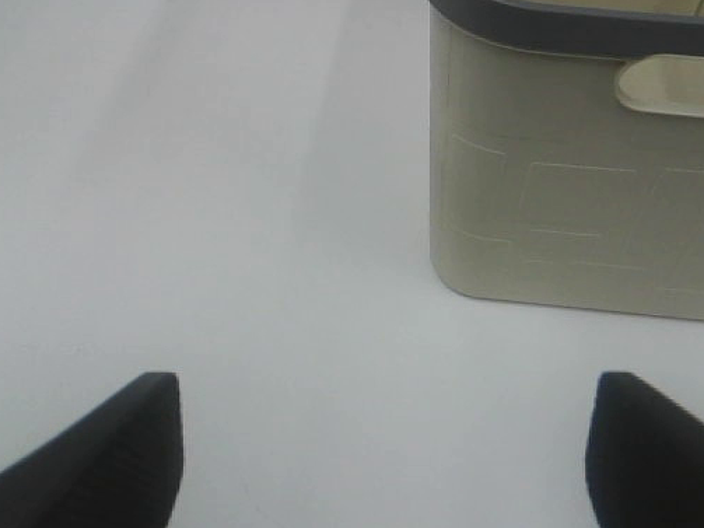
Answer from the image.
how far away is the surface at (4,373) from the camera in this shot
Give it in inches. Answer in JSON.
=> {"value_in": 15.5}
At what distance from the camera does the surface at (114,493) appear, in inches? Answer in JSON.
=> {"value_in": 3.8}
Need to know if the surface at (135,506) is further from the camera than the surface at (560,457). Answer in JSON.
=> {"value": false}
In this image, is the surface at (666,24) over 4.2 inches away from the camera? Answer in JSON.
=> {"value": true}
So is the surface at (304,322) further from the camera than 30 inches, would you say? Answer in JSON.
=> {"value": false}
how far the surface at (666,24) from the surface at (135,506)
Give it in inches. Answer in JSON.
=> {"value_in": 8.9}
